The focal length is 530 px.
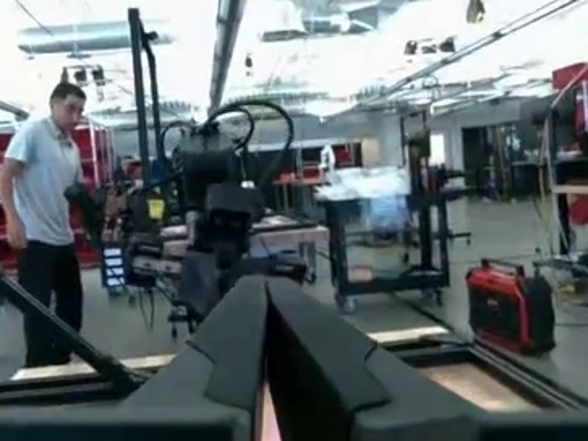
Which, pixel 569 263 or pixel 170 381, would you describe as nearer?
pixel 170 381

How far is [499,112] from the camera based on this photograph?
467.4 centimetres

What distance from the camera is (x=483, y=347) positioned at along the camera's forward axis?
84.9 centimetres

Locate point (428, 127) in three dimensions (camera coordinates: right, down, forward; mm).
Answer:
(1162, -823, 4835)

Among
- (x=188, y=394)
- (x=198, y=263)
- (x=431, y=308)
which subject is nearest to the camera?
(x=188, y=394)

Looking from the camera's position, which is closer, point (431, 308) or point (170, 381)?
point (170, 381)

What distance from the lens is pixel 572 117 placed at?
3837 mm

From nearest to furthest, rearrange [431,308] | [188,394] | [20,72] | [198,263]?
[188,394] < [198,263] < [431,308] < [20,72]

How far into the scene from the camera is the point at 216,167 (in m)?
0.54

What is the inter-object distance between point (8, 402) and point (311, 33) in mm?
4618

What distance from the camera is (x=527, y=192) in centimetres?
449.4

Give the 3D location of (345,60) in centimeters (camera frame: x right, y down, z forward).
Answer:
(46.3, -147.9, 497.2)

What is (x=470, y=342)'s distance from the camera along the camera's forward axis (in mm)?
851

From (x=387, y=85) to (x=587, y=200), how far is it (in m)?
1.99

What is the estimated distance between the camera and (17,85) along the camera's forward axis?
453.3 centimetres

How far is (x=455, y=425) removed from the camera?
0.04 m

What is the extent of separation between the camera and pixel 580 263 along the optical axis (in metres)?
3.64

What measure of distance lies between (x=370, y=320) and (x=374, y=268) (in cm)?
49.2

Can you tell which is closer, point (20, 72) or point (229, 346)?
point (229, 346)

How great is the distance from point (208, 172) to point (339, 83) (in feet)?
15.36

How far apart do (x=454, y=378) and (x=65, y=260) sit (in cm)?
199.4

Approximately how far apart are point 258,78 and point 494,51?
83.50 inches

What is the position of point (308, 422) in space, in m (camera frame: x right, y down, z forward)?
(0.002, 0.029, 0.077)
